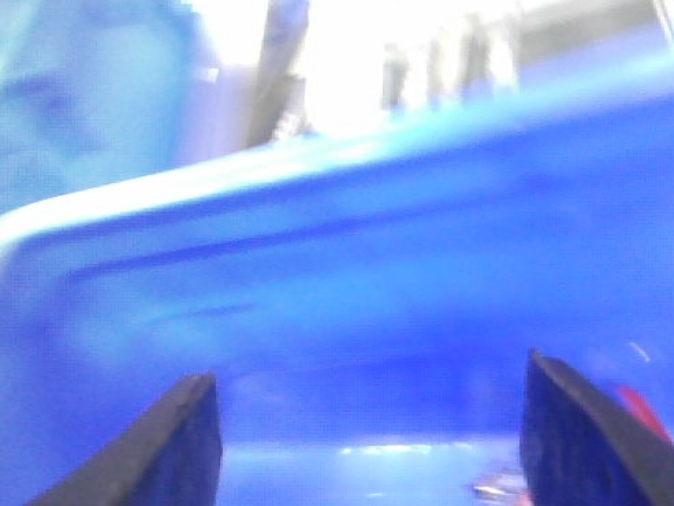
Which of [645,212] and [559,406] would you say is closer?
[559,406]

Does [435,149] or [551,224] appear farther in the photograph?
[551,224]

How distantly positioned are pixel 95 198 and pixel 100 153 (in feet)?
0.58

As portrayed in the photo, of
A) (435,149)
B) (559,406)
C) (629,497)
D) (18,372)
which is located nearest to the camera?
(629,497)

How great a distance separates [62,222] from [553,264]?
0.580ft

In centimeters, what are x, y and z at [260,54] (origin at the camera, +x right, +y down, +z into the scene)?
(-6.3, -16.4, 55.3)

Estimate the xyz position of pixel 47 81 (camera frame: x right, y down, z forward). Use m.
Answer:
(-0.160, -0.095, 0.378)

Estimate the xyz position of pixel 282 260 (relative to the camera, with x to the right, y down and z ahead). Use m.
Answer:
(-0.020, 0.003, 0.242)

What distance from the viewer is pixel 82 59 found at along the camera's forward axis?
41.2cm

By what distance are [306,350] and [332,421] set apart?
46 millimetres

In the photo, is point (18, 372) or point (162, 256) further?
point (18, 372)

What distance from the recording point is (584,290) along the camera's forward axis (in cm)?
24.2

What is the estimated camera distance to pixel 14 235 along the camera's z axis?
259mm

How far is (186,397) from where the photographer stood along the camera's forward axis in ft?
0.34

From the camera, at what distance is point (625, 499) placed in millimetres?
78

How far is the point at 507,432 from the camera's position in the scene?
0.29 metres

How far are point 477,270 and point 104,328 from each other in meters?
0.17

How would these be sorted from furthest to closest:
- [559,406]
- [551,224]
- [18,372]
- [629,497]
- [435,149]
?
[18,372], [551,224], [435,149], [559,406], [629,497]

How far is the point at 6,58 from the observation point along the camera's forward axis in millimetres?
356

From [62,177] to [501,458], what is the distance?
0.28m

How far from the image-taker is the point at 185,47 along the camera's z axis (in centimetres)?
53.1

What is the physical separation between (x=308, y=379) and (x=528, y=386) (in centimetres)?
24.9

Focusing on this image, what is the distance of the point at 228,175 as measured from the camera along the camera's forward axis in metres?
0.22
